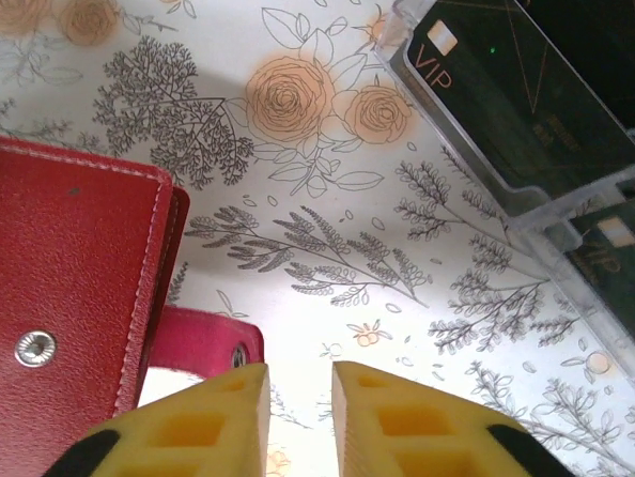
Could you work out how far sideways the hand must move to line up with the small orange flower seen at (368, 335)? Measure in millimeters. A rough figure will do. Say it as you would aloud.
Right: thirty-one millimetres.
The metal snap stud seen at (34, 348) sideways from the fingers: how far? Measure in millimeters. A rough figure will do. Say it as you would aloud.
Left: sixty-four millimetres.
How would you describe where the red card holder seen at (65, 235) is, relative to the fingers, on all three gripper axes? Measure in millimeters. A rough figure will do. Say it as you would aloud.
Left: fifty-nine millimetres, then up: twenty-five millimetres, then forward: twenty-three millimetres.
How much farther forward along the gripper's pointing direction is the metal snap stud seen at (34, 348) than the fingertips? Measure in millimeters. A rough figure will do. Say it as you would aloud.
Eight millimetres.
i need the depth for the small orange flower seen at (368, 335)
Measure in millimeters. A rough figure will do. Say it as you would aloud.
One hundred eighty-one millimetres.
